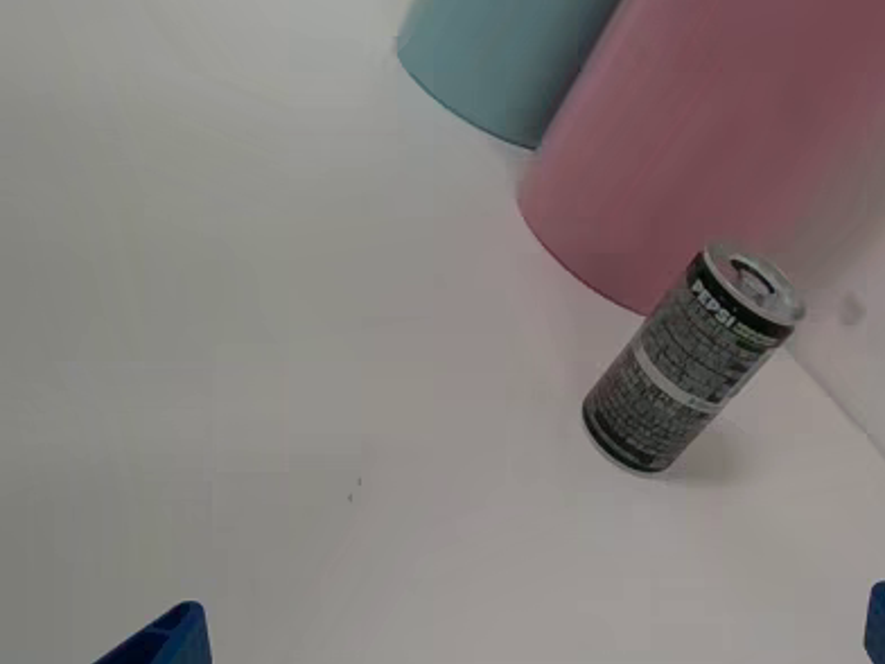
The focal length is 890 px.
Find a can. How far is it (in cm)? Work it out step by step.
Location: (689, 364)
Opposite edges: (613, 460), (766, 267)
Size in pixels = √((766 - 613)² + (460 - 267)²) = 246 px
Real size ≈ 11.0 cm
Depth = focal length · real size / size in pixels = 890 · 11.0 / 246 = 39.8 cm
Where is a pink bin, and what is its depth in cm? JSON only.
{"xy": [725, 93], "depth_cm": 44.4}
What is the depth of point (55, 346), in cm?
30.1
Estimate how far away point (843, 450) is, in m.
0.530
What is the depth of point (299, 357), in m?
0.356
